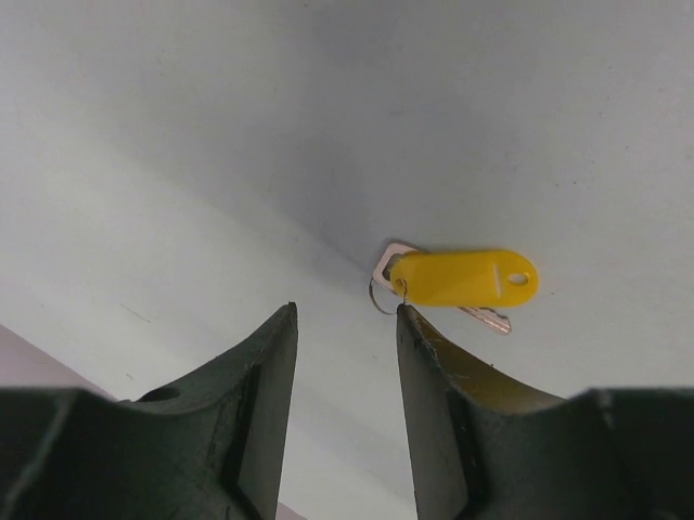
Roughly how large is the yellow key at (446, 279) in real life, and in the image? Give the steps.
Physical size: about 4.7 cm
Edge pixels: (392, 281), (538, 277)
Size in the image = sqrt((538 - 392)^2 + (281 - 277)^2) = 146 px
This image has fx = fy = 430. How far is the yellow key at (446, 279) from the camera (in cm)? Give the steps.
Distance from the camera = focal length * physical size / size in the image = 430 * 4.7 / 146 = 13.8 cm
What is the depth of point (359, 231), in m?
0.15
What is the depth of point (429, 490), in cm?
9.1
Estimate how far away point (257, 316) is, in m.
0.21
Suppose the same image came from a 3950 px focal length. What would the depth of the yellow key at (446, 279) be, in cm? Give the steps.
Distance from the camera = focal length * physical size / size in the image = 3950 * 4.7 / 146 = 127.2 cm
